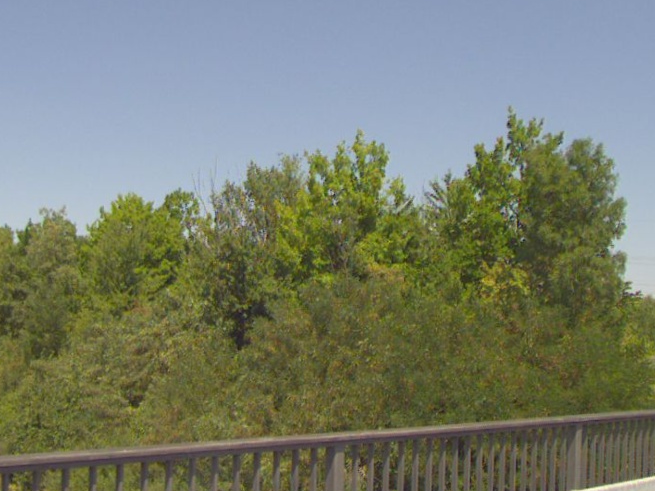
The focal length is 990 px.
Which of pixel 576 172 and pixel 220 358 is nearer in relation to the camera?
pixel 576 172

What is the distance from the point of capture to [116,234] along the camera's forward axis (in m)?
61.5

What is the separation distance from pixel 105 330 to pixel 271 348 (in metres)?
20.9

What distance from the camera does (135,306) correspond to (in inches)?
2175

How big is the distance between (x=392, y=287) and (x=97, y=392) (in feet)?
47.6

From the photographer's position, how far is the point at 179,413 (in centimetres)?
3625

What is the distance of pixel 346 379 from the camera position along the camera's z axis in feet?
101

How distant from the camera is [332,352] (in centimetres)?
3328

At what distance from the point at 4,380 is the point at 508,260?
3408 cm

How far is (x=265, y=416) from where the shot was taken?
33.1 meters

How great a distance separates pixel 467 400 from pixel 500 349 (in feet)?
5.24

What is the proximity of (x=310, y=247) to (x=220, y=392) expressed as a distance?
9.36m

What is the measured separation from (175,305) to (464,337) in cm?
1784

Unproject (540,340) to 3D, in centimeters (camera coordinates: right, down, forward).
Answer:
(582, 259, 2872)

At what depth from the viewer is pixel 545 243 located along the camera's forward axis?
32357 mm

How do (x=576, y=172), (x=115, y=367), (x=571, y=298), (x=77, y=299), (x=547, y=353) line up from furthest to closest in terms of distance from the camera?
1. (x=77, y=299)
2. (x=115, y=367)
3. (x=576, y=172)
4. (x=571, y=298)
5. (x=547, y=353)

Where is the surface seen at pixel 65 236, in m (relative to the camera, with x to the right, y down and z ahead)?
(-19.04, -0.76, 70.73)

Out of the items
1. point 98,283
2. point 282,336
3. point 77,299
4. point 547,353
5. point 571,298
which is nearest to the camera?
point 547,353

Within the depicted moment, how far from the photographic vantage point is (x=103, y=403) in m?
41.5

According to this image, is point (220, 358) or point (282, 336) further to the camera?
point (220, 358)

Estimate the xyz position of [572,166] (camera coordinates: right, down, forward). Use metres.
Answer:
(7.30, -2.22, 31.98)

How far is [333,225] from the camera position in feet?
149

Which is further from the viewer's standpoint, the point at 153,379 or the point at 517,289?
the point at 153,379
